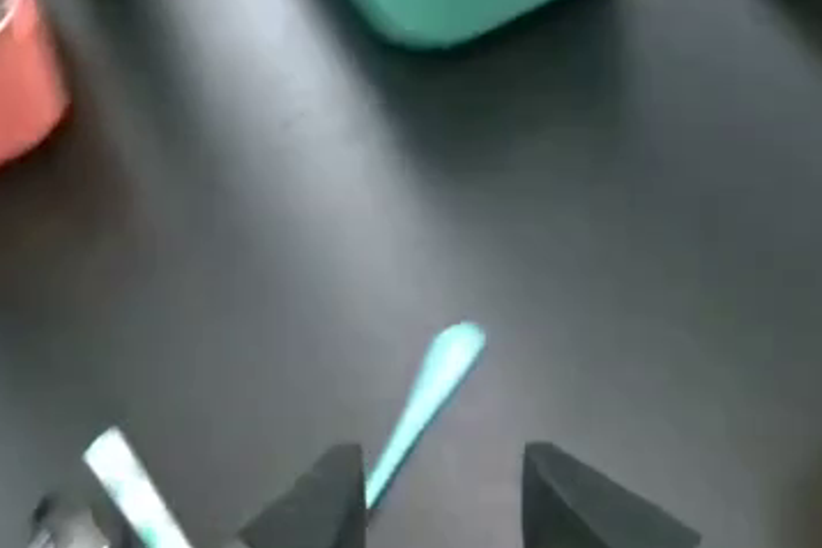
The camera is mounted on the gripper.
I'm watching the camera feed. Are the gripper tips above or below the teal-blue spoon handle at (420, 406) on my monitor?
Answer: below
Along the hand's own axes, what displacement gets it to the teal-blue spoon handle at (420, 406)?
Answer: right: 1.3 centimeters, down: 8.0 centimeters, forward: 21.3 centimeters
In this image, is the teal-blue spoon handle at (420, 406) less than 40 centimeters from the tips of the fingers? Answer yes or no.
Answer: yes
